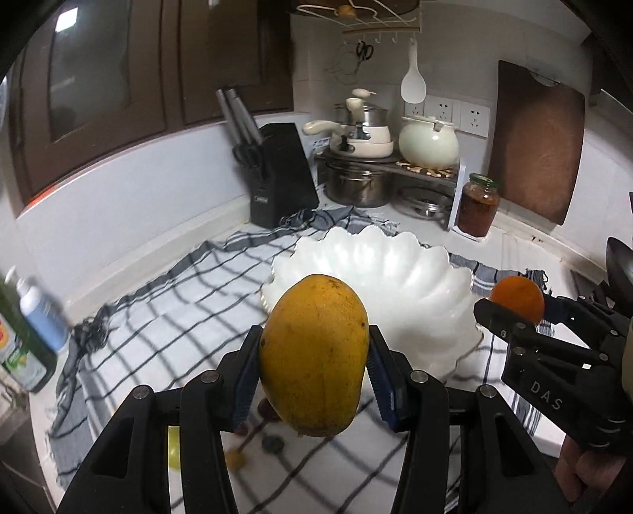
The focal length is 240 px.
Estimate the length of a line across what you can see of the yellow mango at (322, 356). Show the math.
True size ≈ 4.4 cm
Opposite edges: (260, 345), (366, 365)
Size in pixels = √((366 - 260)² + (365 - 345)²) = 108 px
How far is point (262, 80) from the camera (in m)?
0.51
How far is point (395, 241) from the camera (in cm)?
38.6
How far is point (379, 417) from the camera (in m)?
0.22
